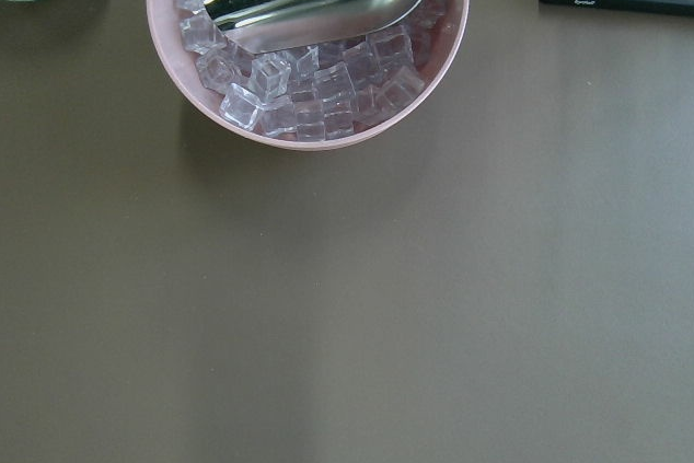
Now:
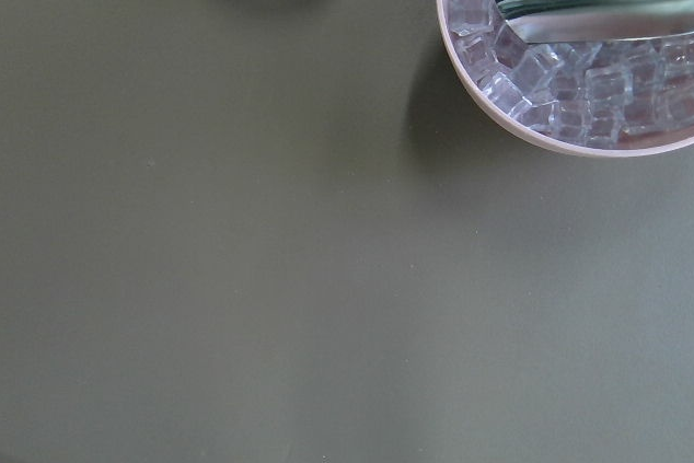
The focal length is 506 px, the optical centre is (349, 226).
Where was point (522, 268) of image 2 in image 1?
[309, 262]
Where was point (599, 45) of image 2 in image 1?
[316, 47]
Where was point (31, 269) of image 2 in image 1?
out of view
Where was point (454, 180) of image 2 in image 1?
[234, 189]
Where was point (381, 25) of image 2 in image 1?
[143, 53]
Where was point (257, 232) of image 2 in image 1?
[49, 273]
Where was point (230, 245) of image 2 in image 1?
[23, 291]
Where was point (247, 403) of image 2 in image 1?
[64, 446]
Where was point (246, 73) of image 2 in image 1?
[16, 117]
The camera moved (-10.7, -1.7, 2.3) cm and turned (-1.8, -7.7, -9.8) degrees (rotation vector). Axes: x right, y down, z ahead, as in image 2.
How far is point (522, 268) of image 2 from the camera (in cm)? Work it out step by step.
In image 1: (309, 262)
Lens distortion: small
Without the rotation = (309, 262) rotated by (1.8, 7.7, 9.8) degrees = (373, 245)
Shift in x = 373 − 522 = -149 px
Pixels from centre = 373 − 349 = 24 px
Depth = (focal length × move right − pixels from centre × move ahead) ÷ shift = (506 × (-10.7) − 24 × 2.3) ÷ (-149) = (-5414.2 − 55.2) ÷ (-149) = -5469.4 ÷ (-149) = 36.7 cm
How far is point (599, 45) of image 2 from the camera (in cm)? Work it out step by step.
In image 1: (316, 47)
Lens distortion: small
Without the rotation = (316, 47) rotated by (1.8, 7.7, 9.8) degrees = (417, 31)
Shift in x = 417 − 599 = -182 px
Pixels from centre = 417 − 349 = 68 px
Depth = (focal length × move right − pixels from centre × move ahead) ÷ shift = (506 × (-10.7) − 68 × 2.3) ÷ (-182) = (-5414.2 − 156.4) ÷ (-182) = -5570.6 ÷ (-182) = 30.6 cm
